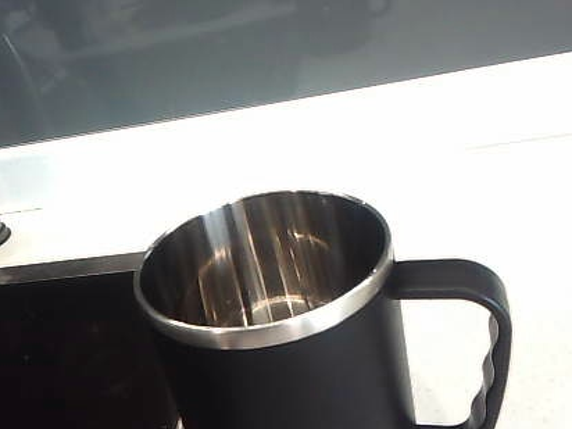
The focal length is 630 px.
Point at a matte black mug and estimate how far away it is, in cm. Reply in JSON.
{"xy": [271, 296], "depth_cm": 24.9}
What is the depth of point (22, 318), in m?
0.443
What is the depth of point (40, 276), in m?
0.436
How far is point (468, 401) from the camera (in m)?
0.269
